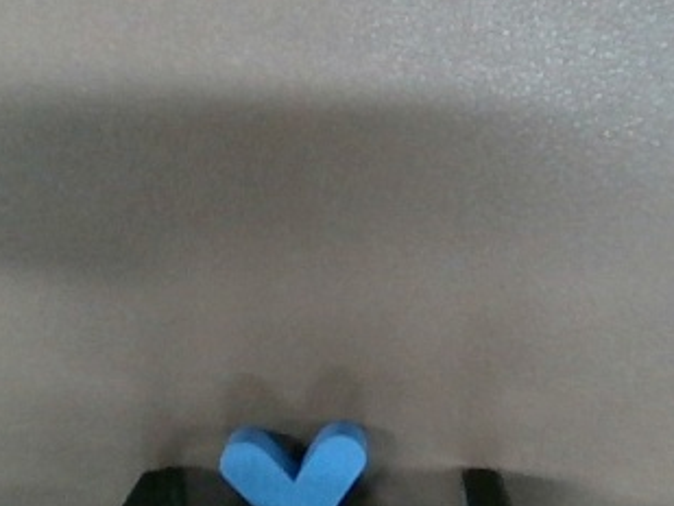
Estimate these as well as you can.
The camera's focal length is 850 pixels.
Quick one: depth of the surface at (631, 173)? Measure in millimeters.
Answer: Depth: 141 mm.
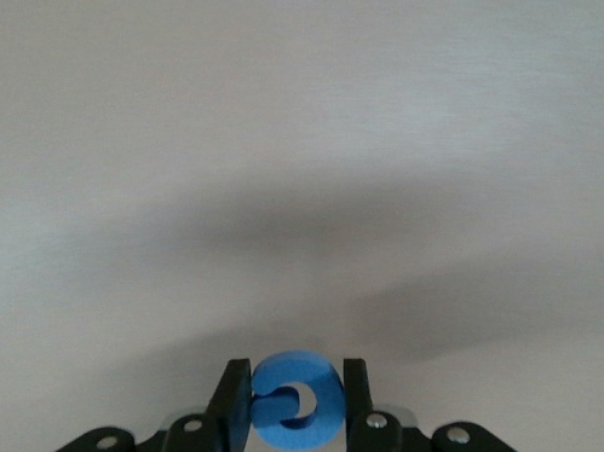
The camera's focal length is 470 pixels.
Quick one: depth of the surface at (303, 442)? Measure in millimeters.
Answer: Depth: 148 mm.
